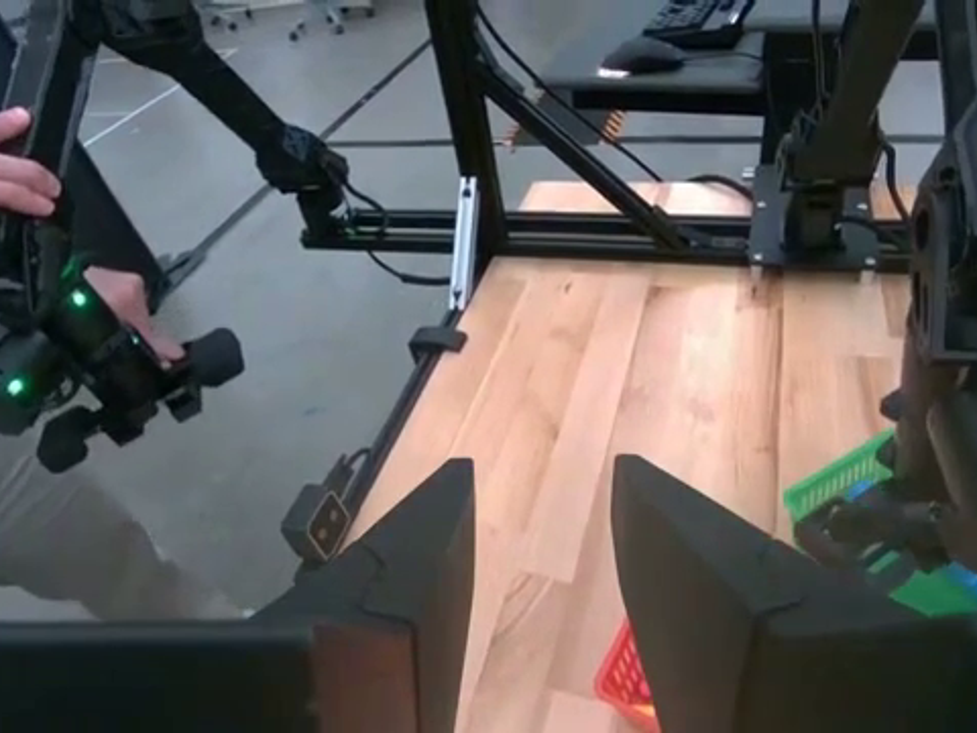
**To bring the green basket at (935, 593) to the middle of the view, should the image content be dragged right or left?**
left

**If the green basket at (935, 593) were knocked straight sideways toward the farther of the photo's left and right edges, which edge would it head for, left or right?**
left

